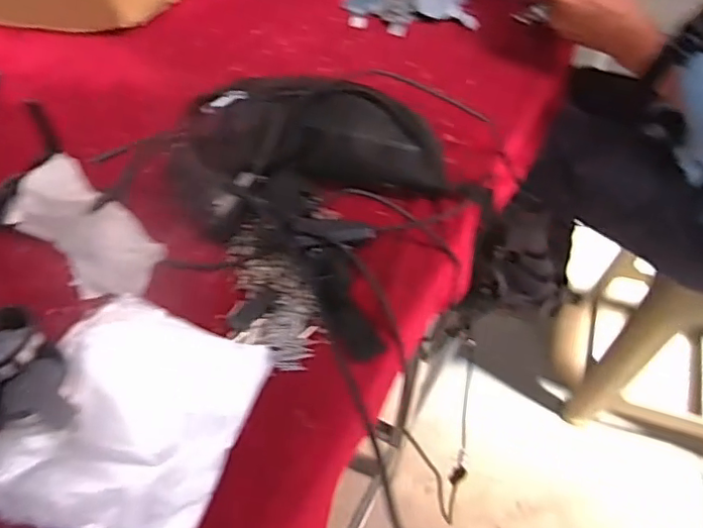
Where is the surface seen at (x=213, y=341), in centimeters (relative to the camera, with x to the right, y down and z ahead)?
(-12.1, 6.8, 51.1)

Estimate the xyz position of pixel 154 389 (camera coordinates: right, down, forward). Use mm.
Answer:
(-163, 104, 481)

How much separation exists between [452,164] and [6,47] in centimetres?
61.2

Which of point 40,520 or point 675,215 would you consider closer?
point 40,520

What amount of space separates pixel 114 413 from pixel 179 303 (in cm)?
11.7

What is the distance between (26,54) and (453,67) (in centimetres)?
56.7

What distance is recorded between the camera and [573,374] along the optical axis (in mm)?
1251

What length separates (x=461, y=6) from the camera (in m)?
0.832

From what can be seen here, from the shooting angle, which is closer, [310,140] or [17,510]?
[17,510]

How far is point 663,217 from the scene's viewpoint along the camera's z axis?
32.01 inches

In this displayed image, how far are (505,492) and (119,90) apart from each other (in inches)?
38.43

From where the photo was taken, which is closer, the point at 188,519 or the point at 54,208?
the point at 188,519

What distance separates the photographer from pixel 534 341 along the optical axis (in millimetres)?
1306

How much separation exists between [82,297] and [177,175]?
0.500ft

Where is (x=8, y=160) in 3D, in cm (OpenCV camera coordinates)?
(-42.4, -12.8, 71.7)

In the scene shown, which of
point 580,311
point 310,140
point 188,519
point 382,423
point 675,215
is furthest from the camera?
point 580,311

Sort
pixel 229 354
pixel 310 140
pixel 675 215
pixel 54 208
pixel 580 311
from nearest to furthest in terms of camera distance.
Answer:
pixel 229 354 < pixel 54 208 < pixel 310 140 < pixel 675 215 < pixel 580 311

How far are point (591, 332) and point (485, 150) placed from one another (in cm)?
73.0

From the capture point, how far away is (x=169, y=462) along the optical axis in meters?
0.443

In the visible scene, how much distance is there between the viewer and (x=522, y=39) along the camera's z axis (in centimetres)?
79.9

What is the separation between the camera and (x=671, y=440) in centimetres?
126.4

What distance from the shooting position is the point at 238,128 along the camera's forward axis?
614mm

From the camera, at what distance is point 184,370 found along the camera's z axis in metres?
0.492
